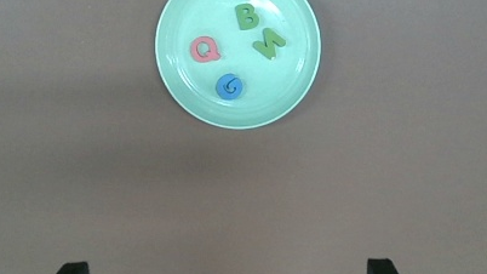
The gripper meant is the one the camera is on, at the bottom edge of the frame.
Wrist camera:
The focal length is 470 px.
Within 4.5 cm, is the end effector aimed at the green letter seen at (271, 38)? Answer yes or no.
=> No
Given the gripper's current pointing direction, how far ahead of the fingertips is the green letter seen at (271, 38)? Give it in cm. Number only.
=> 42.4
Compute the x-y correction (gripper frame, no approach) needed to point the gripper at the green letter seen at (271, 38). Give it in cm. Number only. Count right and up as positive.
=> [3.0, 8.4]
